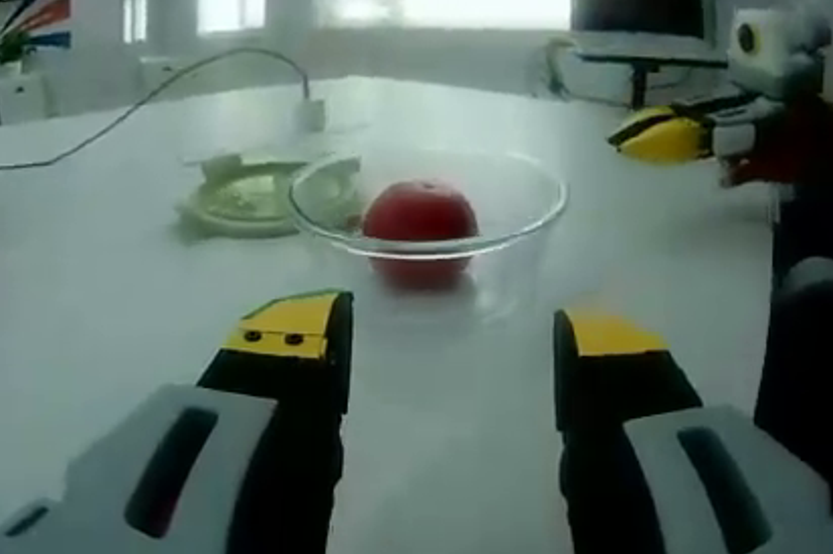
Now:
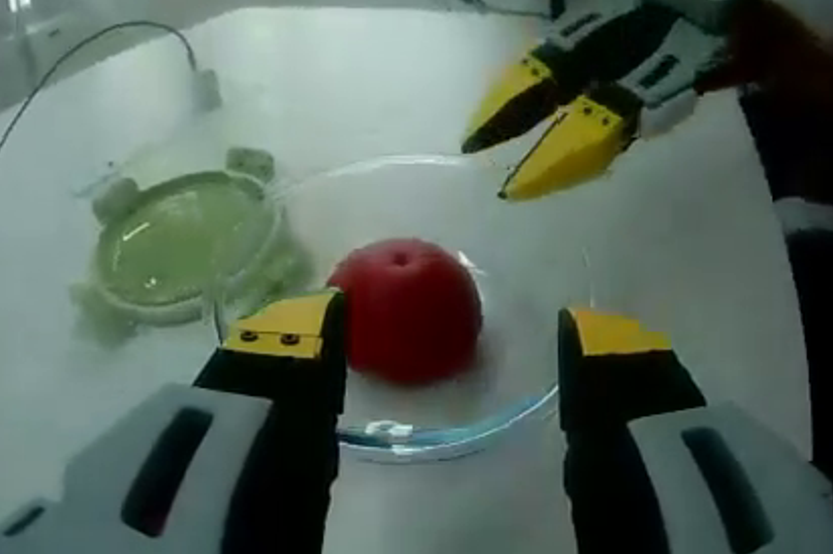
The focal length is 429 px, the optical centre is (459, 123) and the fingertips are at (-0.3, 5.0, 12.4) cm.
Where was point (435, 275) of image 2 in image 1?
[452, 200]
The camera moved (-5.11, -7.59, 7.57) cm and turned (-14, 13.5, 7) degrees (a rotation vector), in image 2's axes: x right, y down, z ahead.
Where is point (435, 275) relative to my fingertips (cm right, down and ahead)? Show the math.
In image 1: (452, 200)
Lens distortion: small
Corrected for the turn = (452, 200) rotated by (14, -13.5, -7) degrees = (352, 101)
Disparity in y = 101 - 275 = -174 px
Pixels from centre = 101 - 123 = -22 px
Depth = (focal length × move down - pixels from centre × move ahead) / disparity = (429 × (-7.59) - (-22) × 7.57) / (-174) = (-3256.11 - (-166.54)) / (-174) = -3089.57 / (-174) = 17.8 cm
Right of the camera ≈ -1.0 cm
Down from the camera ≈ 6.7 cm
Offset = (right, down, depth) - fingertips = (-1.0, 6.7, 17.8) - (-0.3, 5.0, 12.4) = (-0.7, 1.7, 5.4) cm
Would the fingertips close on that exact spot? no
